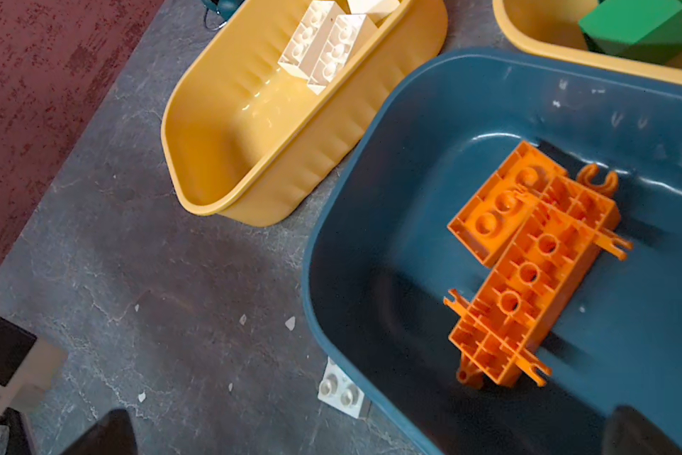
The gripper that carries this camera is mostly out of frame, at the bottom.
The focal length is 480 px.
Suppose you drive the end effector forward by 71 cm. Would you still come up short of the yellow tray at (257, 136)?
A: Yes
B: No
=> B
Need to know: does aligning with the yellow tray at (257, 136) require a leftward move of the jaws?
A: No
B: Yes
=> B
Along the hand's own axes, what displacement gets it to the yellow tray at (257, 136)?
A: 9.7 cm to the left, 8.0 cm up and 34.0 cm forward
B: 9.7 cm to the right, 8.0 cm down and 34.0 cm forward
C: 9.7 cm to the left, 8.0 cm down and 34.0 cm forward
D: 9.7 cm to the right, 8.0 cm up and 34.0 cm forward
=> C
